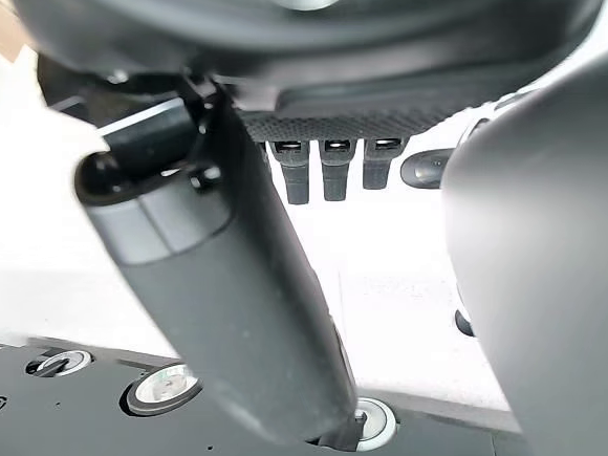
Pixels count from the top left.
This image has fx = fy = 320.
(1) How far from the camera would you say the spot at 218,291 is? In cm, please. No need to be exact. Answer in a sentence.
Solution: In this image, the depth of the spot at 218,291 is roughly 6 cm.
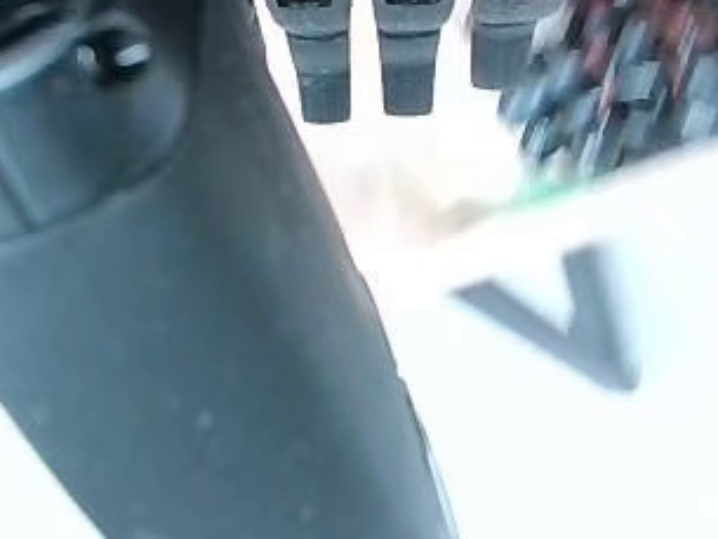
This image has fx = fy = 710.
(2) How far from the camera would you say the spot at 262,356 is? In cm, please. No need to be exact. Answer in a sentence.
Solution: In this image, the depth of the spot at 262,356 is roughly 7 cm.
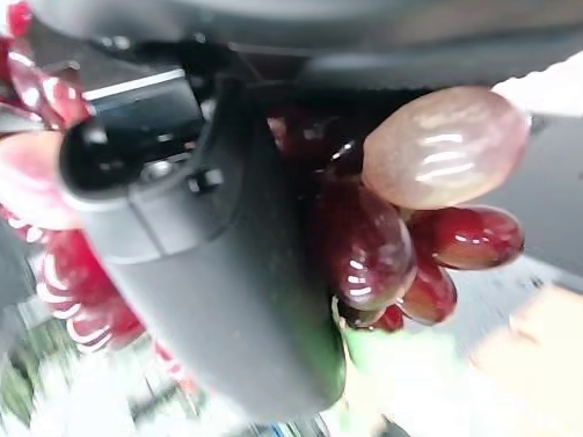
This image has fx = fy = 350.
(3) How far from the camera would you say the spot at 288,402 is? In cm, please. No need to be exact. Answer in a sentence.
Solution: In this image, the depth of the spot at 288,402 is roughly 8 cm.
